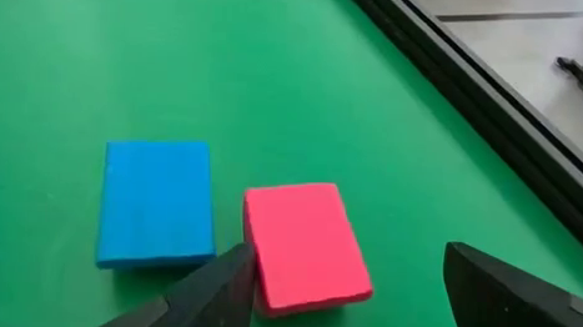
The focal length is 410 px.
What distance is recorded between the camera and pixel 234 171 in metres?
0.155

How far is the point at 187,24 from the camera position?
21.9 centimetres

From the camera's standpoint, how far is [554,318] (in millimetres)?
61

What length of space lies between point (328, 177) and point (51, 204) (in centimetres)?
9.7

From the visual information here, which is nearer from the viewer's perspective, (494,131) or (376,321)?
(376,321)

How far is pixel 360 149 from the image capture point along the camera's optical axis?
0.175 meters

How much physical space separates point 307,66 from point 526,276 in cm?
15.6

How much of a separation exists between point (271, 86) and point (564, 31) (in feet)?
9.318

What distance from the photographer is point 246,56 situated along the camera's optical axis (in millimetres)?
208

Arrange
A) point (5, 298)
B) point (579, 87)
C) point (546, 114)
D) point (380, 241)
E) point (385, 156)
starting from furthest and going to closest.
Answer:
point (579, 87) → point (546, 114) → point (385, 156) → point (380, 241) → point (5, 298)

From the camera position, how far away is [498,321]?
0.248ft

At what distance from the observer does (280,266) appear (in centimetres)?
10.4

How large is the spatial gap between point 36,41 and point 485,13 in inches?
102.92

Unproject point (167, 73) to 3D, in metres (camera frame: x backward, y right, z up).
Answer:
(-0.189, -0.056, 0.041)

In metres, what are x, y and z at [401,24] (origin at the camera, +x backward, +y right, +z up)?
(-0.232, 0.063, 0.079)

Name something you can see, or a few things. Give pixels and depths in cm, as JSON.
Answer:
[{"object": "pink block", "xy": [305, 246], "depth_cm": 10.9}, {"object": "blue block", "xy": [155, 204], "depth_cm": 11.3}]

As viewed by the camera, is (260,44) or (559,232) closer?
(559,232)

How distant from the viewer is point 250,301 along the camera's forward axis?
3.73 inches
